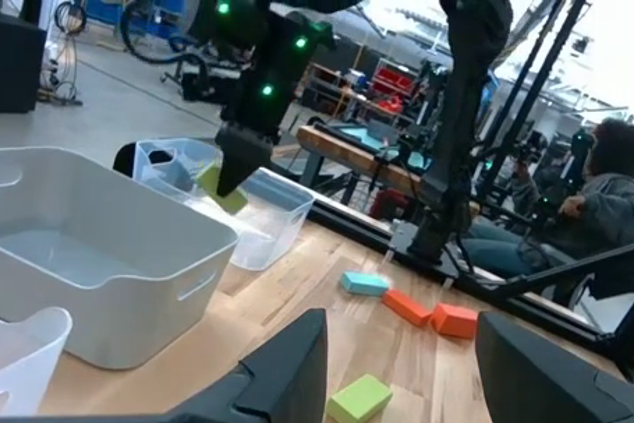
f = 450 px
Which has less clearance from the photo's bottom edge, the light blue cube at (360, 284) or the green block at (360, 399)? The green block
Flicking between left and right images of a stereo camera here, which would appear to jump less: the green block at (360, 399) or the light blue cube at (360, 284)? The light blue cube
